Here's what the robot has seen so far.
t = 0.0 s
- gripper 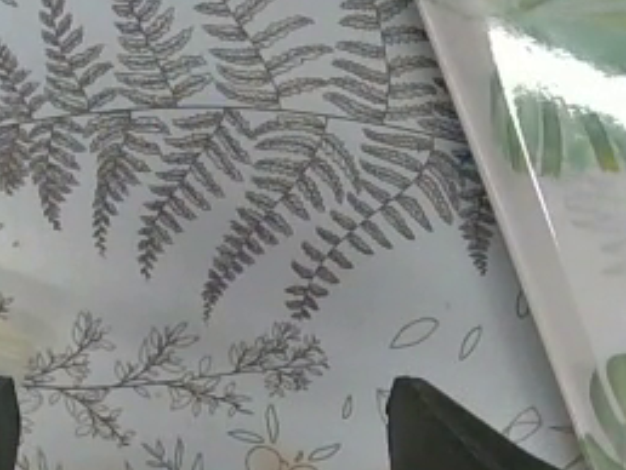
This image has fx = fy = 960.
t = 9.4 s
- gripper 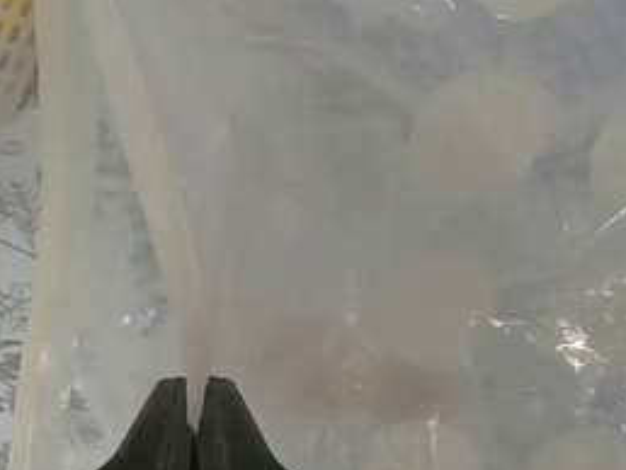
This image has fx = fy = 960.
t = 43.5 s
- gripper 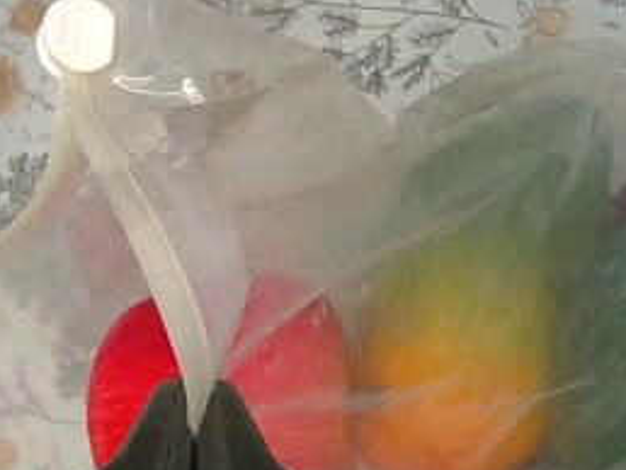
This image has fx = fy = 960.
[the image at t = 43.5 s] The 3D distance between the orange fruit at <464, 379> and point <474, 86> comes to 15 centimetres.
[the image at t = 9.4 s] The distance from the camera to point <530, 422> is 31 centimetres.
